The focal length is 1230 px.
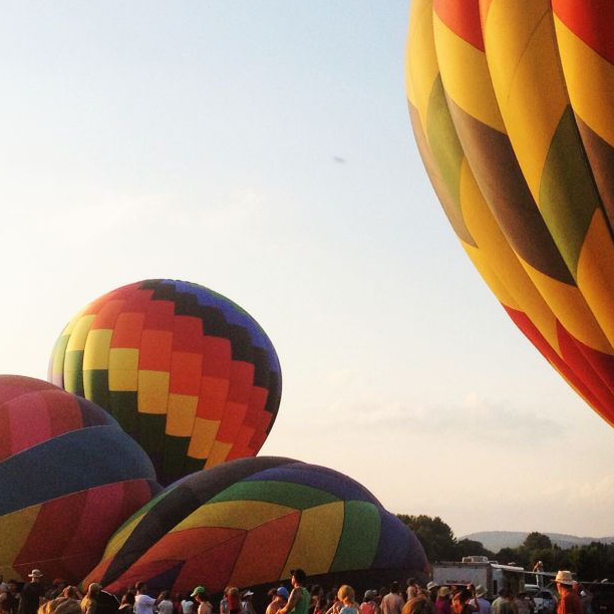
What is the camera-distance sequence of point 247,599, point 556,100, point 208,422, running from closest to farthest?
point 556,100 < point 247,599 < point 208,422

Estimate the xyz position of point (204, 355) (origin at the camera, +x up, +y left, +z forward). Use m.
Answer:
(-1.50, 3.16, 37.55)

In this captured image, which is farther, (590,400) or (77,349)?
(77,349)

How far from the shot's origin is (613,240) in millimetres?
18375

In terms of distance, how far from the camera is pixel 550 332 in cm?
2047

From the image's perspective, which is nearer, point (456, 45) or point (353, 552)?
point (456, 45)

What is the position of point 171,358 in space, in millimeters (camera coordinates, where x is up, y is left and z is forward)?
(-1581, 4157, 37265)

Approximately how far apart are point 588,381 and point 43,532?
11.6 metres

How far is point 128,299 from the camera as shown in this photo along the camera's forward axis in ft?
128

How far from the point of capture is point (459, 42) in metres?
19.9

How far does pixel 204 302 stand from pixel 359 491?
13.4 m

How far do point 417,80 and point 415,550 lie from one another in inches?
431

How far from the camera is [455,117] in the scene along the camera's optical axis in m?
20.1

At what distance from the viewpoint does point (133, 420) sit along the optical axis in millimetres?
37145

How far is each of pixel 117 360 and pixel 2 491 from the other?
1297cm

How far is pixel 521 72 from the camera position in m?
18.6

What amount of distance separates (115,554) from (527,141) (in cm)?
1246

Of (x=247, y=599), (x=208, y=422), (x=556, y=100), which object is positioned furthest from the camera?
(x=208, y=422)

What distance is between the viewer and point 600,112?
58.7 ft

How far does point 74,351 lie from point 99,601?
80.0 feet

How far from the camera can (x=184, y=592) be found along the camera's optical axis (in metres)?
24.0

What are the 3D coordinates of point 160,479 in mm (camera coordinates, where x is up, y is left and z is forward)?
(-5212, 4447, 36839)

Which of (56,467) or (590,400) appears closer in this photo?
(590,400)
